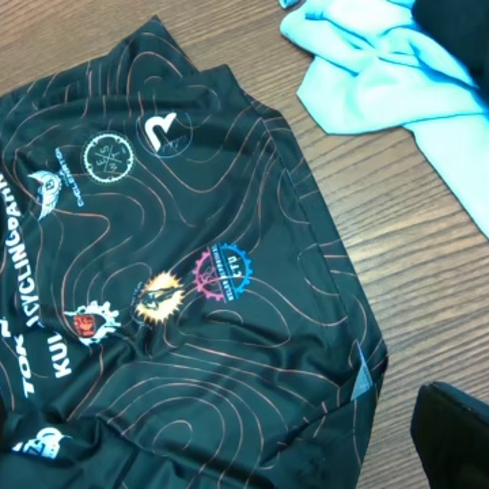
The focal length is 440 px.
Query: Left or right: where is the jersey relative to the jaws?
Result: left
Query: how far do the fingers have to go forward to get to the jersey
Answer in inches. Leave out the unit.
Result: 9.3
